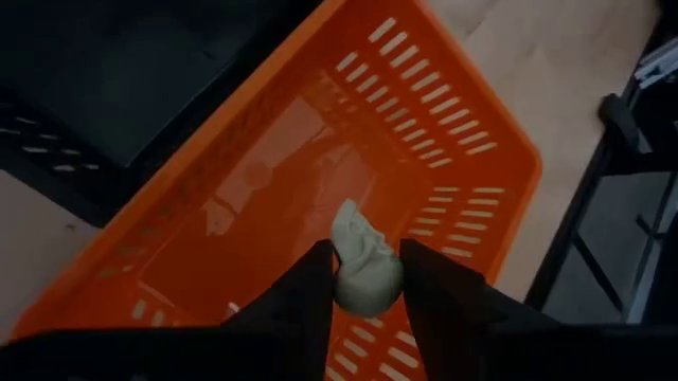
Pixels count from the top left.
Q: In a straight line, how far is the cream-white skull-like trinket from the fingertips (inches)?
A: 0.7
